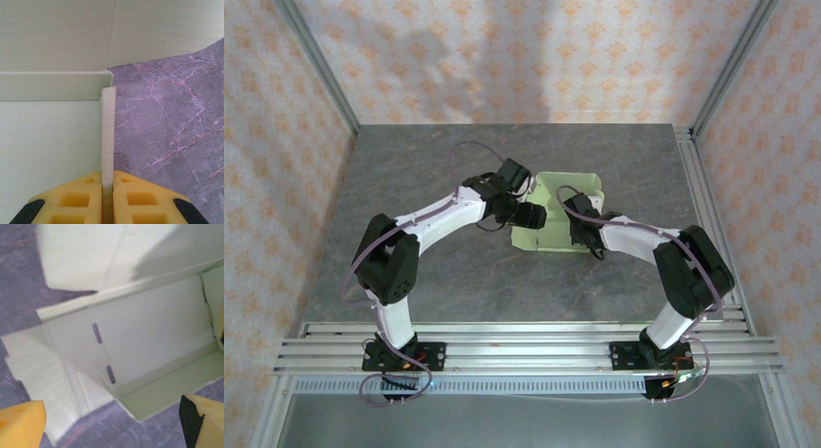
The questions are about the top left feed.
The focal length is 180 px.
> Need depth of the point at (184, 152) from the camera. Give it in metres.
~0.123 m
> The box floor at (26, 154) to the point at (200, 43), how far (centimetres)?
~13.9 cm
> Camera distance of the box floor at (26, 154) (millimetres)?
~108 mm
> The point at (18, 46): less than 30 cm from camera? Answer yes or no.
Yes
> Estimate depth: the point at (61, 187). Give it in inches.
~2.9 in
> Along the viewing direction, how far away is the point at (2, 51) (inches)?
~4.3 in
